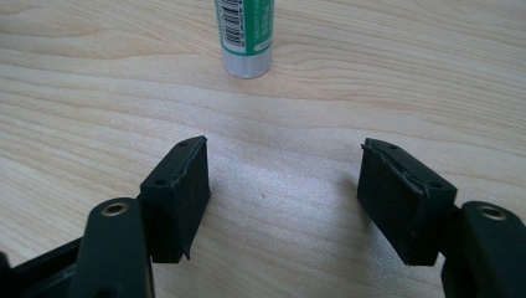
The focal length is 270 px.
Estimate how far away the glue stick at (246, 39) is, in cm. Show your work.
Real size ≈ 2.3 cm
Opposite edges: (221, 39), (272, 39)
Size in pixels = 272 - 221 = 51 px
Distance = focal length · real size / size in pixels = 270 · 2.3 / 51 = 12.2 cm
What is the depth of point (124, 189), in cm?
10.7
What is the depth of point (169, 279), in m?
0.092
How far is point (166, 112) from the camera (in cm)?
12.6
